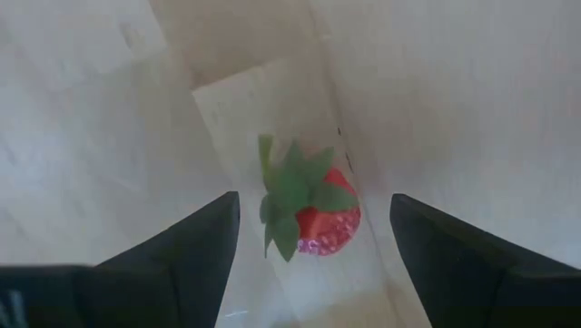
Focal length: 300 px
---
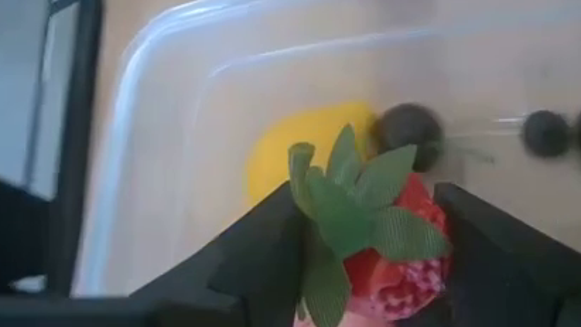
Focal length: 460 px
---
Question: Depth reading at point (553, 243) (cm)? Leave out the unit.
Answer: 7.1

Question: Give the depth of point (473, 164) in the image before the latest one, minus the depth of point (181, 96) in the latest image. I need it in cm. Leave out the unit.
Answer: -15.0

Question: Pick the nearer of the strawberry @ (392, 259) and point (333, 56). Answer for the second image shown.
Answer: strawberry @ (392, 259)

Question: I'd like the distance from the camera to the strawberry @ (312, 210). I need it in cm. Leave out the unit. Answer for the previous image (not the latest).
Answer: 9.2

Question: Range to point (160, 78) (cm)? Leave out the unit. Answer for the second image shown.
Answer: 27.6

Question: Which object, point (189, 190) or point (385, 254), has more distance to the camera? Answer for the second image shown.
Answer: point (189, 190)

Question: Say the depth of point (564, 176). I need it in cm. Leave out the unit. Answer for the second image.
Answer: 14.3

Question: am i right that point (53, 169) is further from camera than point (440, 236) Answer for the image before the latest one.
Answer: yes

